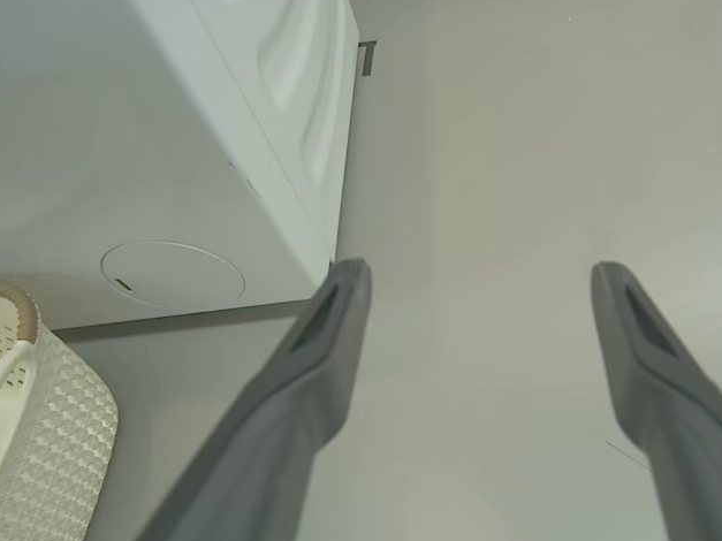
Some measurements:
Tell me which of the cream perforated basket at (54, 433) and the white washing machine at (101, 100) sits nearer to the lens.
white washing machine
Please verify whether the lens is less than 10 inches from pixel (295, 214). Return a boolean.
false
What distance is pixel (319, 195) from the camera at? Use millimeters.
515
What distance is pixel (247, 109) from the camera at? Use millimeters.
388
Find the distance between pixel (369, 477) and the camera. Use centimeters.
43.4
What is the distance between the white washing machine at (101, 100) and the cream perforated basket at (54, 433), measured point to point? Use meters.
0.235
